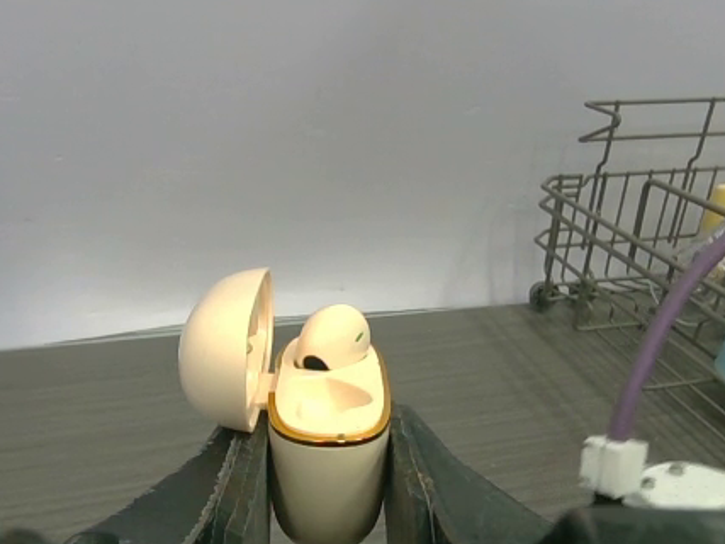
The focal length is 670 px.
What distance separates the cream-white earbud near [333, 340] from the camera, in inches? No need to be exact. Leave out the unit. 5
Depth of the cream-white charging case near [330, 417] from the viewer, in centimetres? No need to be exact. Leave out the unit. 12
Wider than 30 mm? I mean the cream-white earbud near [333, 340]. No
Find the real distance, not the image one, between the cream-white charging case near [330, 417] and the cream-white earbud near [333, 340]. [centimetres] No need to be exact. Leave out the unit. 2
